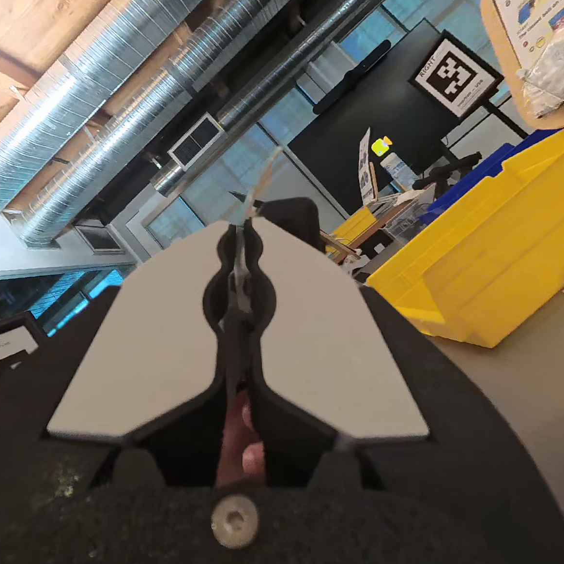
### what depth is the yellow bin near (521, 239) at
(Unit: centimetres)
Approximately 40.8 centimetres

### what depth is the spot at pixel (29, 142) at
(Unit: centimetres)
Approximately 261.3 centimetres

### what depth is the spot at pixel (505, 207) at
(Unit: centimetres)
Approximately 40.3 centimetres

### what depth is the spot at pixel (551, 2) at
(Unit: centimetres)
Approximately 44.4 centimetres

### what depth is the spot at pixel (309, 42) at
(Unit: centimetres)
Approximately 428.8 centimetres

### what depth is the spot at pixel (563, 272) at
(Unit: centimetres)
Approximately 41.7 centimetres

